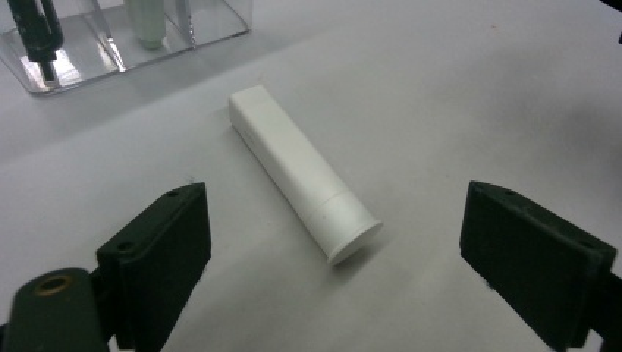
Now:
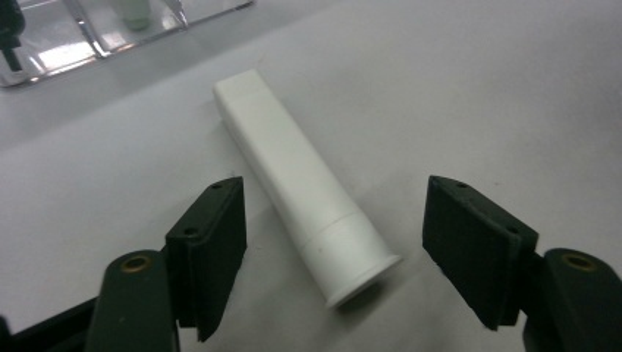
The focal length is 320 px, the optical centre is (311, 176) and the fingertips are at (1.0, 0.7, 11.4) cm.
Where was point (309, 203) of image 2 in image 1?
[313, 183]
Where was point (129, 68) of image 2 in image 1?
[147, 81]
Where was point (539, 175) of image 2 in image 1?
[477, 169]
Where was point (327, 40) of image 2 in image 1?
[314, 62]
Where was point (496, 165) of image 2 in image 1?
[446, 162]
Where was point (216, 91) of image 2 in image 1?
[231, 101]
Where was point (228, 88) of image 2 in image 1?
[241, 99]
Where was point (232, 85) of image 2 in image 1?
[245, 97]
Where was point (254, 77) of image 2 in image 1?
[261, 90]
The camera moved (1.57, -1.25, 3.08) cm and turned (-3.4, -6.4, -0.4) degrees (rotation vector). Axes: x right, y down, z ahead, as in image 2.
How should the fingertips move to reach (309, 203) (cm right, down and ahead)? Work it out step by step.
Match in image 1: (313, 183)
Lens distortion: small
Corrected for the turn = (313, 183) rotated by (3.4, 6.4, 0.4) degrees = (349, 164)
Parallax in x = 349 - 309 = 40 px
Pixels from centre = 349 - 311 = 38 px
Depth = (focal length * move right - pixels from centre * move ahead) / parallax = (320 * 1.57 - 38 * 3.08) / 40 = (502.4 - 117.04) / 40 = 385.36 / 40 = 9.6 cm
Right of the camera = (x - centre x) * depth / focal length = (309 - 311) * 9.6 / 320 = -0.1 cm
Down from the camera = (y - centre y) * depth / focal length = (203 - 176) * 9.6 / 320 = 0.8 cm
Offset = (right, down, depth) - fingertips = (-0.1, 0.8, 9.6) - (1.0, 0.7, 11.4) = (-1.1, 0.1, -1.8) cm
If I closed now, would that point be between the fingertips? yes
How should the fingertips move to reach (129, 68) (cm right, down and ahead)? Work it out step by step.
Match in image 1: (147, 81)
Lens distortion: small
Corrected for the turn = (147, 81) rotated by (3.4, 6.4, 0.4) degrees = (188, 64)
Parallax in x = 188 - 129 = 59 px
Pixels from centre = 188 - 311 = -123 px
Depth = (focal length * move right - pixels from centre * move ahead) / parallax = (320 * 1.57 - (-123) * 3.08) / 59 = (502.4 - (-378.84)) / 59 = 881.24 / 59 = 14.9 cm
Right of the camera = (x - centre x) * depth / focal length = (129 - 311) * 14.9 / 320 = -8.5 cm
Down from the camera = (y - centre y) * depth / focal length = (68 - 176) * 14.9 / 320 = -5.0 cm
Offset = (right, down, depth) - fingertips = (-8.5, -5.0, 14.9) - (1.0, 0.7, 11.4) = (-9.5, -5.7, 3.5) cm
If I closed now, would that point be between the fingertips? no
